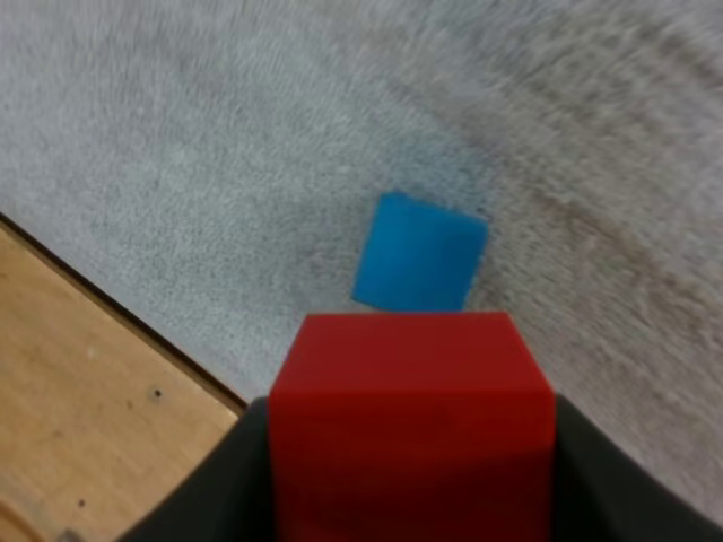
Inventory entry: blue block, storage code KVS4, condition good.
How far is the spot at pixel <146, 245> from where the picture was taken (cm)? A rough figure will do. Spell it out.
thirty-one centimetres
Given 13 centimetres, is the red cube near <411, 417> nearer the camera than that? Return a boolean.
true
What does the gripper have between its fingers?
A red block
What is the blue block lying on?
The blue block is lying on a grey, fabric-like surface.
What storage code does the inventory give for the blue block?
The storage code for the blue block is KVS4.
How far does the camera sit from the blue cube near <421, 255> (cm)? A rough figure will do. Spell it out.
twenty-five centimetres
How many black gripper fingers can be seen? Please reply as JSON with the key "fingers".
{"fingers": 2}
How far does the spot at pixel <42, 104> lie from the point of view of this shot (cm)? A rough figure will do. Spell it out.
thirty-one centimetres
